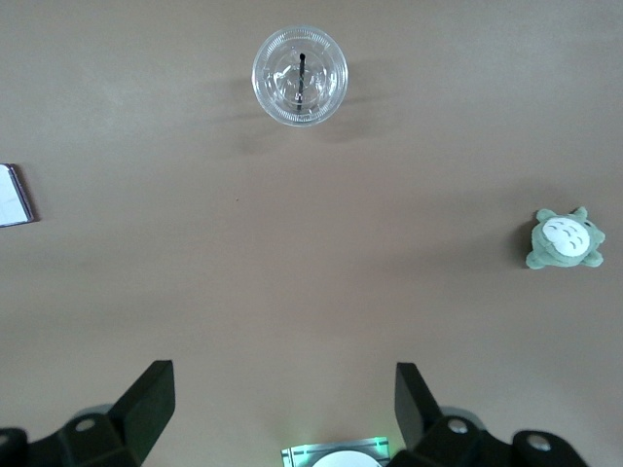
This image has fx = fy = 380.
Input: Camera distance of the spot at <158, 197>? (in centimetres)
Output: 55.8
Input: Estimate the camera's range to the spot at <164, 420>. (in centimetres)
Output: 14.2
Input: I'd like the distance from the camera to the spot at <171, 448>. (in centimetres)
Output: 67.8
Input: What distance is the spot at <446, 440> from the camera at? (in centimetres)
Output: 9.9
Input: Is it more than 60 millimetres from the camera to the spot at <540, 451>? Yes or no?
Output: yes
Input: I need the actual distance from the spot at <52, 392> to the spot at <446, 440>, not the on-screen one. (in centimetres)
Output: 75.9
